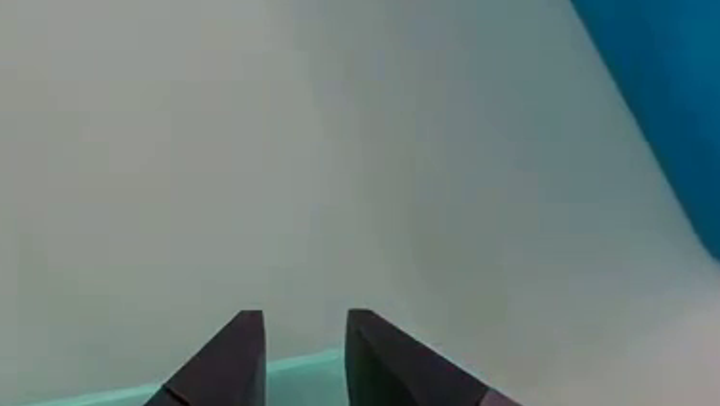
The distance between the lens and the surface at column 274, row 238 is 19.8 centimetres.
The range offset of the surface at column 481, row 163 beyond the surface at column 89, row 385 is 3.9 centimetres.
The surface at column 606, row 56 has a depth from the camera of 22.7 centimetres.
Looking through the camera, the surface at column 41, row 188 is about 18.7 centimetres away.
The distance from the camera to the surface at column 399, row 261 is 20.5 centimetres.
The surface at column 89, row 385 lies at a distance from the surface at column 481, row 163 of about 14.5 centimetres.
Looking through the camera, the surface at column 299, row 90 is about 21.1 centimetres away.
